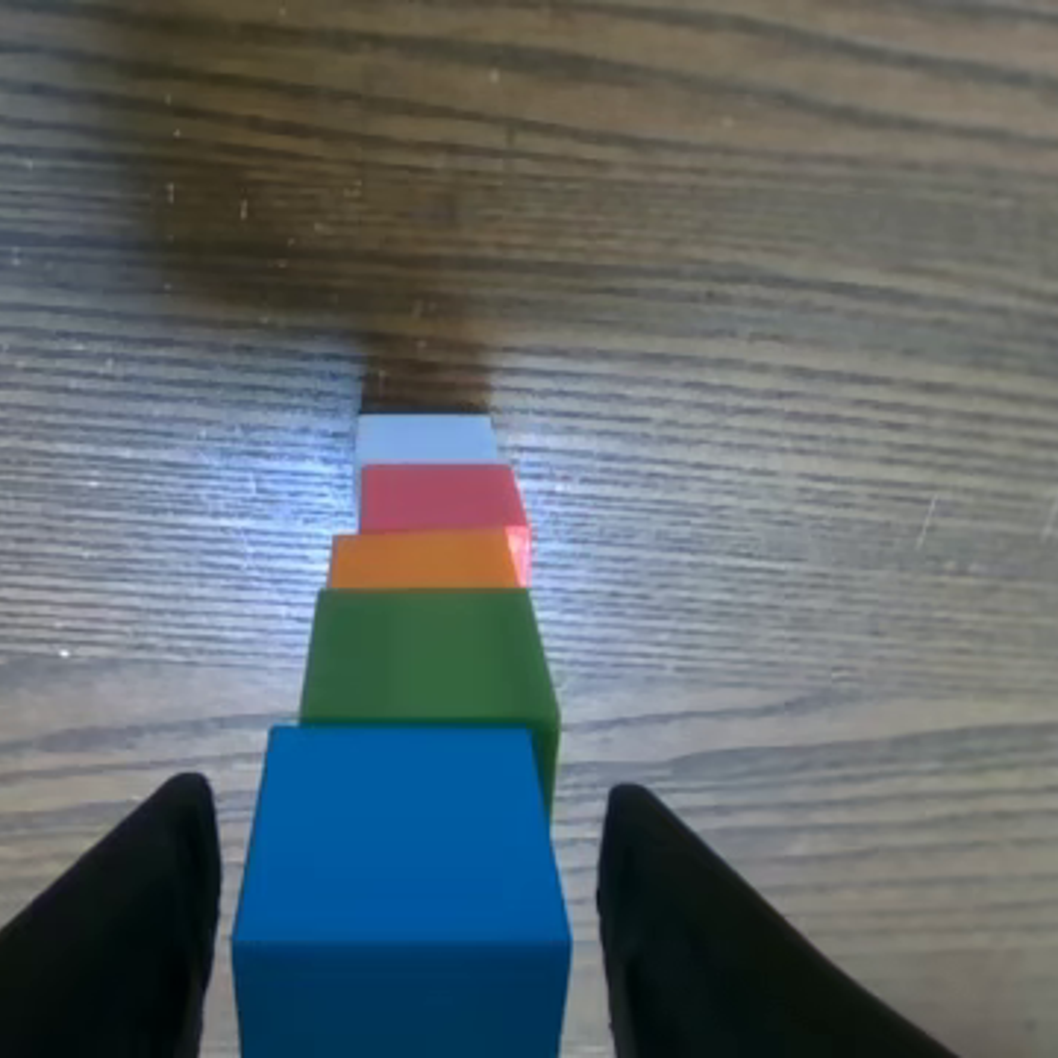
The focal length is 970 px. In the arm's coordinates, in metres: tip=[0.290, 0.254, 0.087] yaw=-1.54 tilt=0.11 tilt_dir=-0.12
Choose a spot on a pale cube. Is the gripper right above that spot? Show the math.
Pale cube: at (430, 442)
Where the gripper would land: (407, 834)
Error right in the image ≈ 0.003 m
Error up in the image ≈ 0.016 m
Image right, in the arm's axes = (cos(yaw), sin(yaw)) = (cos(-1.54), sin(-1.54)) = (0.031, -1.000)
Image up, in the arm's axes = (-sin(yaw), cos(yaw)) = (1.000, 0.031)
Move = error right * image right + error up * image up = 0.003 * (0.031, -1.000) + 0.016 * (1.000, 0.031) = (0.016, -0.003) m
Target = tip + move = (0.290, 0.254) + (0.016, -0.003) = (0.306, 0.251) m
Length of the move = sqrt(0.016^2 + (-0.003)^2) = 0.016 m
Lined up (within 0.02 m)? 0.016 < 0.02, so yes
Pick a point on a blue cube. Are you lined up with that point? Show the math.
Blue cube: at (404, 865)
Where the gripper would land: (407, 834)
Error right in the image ≈ -0.001 m
Error up in the image ≈ 0.010 m, after correcting for the viewing angle (in raw pixels, the point is below the landing spot)
Image right, in the arm's axes = (cos(yaw), sin(yaw)) = (cos(-1.54), sin(-1.54)) = (0.031, -1.000)
Image up, in the arm's axes = (-sin(yaw), cos(yaw)) = (1.000, 0.031)
Move = error right * image right + error up * image up = -0.001 * (0.031, -1.000) + 0.010 * (1.000, 0.031) = (0.010, 0.001) m
Target = tip + move = (0.290, 0.254) + (0.010, 0.001) = (0.300, 0.255) m
Length of the move = sqrt(0.010^2 + 0.001^2) = 0.010 m
Lined up (within 0.02 m)? 0.010 < 0.02, so yes
